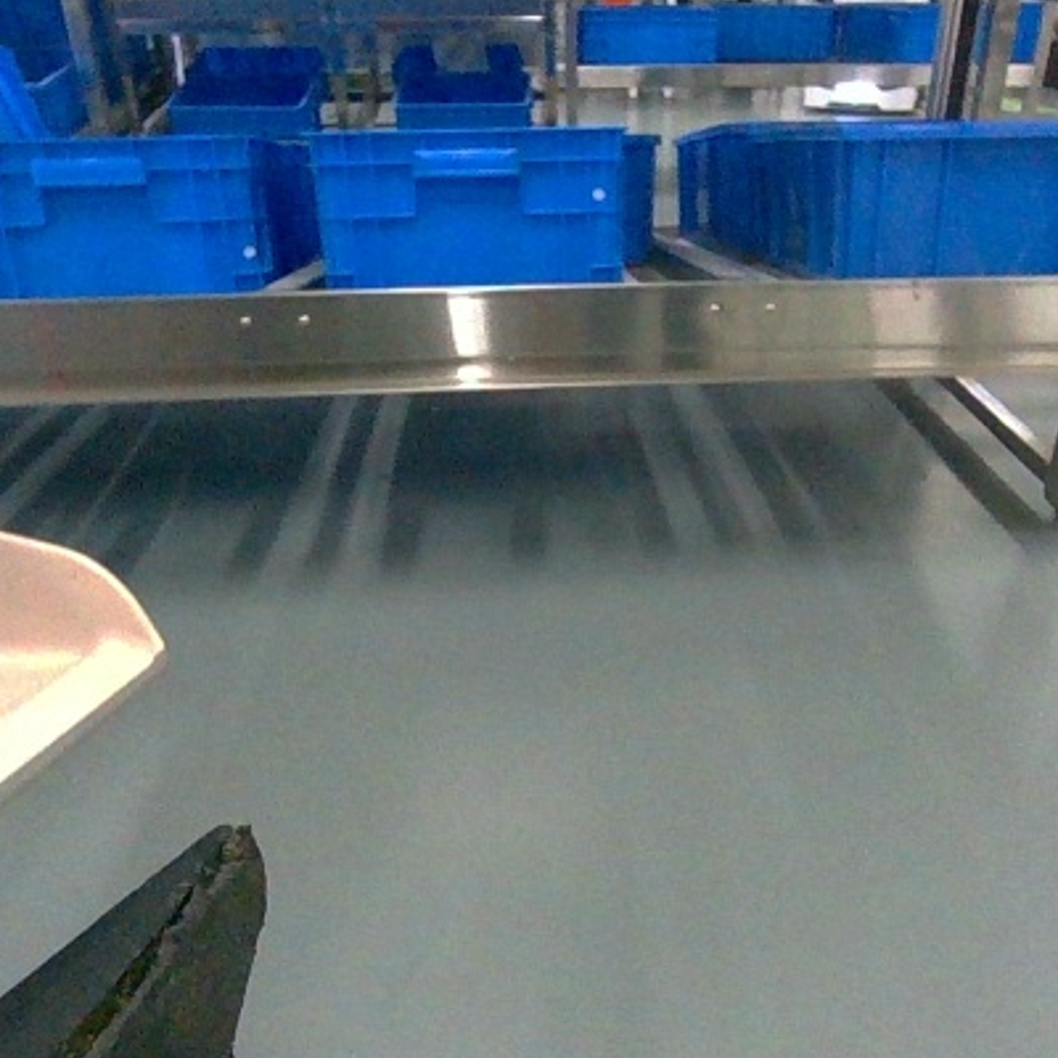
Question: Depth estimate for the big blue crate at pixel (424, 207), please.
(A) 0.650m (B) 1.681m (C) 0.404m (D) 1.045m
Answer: (D)

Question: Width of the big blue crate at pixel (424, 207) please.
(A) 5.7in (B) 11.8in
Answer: (A)

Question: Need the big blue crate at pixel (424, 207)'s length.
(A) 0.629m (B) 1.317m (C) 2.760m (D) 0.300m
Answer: (D)

